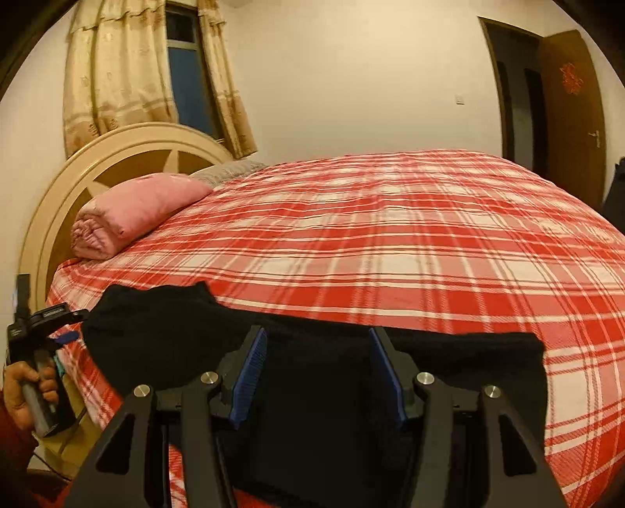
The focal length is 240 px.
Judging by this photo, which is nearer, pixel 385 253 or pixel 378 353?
pixel 378 353

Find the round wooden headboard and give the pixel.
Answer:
(118, 157)

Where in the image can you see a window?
(188, 67)

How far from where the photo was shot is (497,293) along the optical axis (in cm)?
19.6

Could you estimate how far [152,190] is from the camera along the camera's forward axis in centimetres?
69.8

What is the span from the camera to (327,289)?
0.270 metres

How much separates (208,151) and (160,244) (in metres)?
1.306

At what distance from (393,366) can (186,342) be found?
20.8 centimetres

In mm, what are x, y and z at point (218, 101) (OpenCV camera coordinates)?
(-789, -1375, 1503)

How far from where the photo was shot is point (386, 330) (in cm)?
19.6

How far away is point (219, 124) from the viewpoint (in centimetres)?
164.3

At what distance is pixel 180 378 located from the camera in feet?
0.572

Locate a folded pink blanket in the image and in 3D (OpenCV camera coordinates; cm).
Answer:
[132, 213], at (-58.9, -18.0, 59.4)

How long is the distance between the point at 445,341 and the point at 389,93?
2.288 m

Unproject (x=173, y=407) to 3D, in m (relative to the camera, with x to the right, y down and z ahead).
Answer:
(-0.048, 0.046, 0.060)

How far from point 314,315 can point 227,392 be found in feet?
0.558

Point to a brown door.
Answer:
(570, 117)

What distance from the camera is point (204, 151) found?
1.457 metres

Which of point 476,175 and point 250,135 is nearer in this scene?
point 476,175

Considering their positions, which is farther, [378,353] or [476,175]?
[476,175]

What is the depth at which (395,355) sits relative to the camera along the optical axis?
3.54 inches
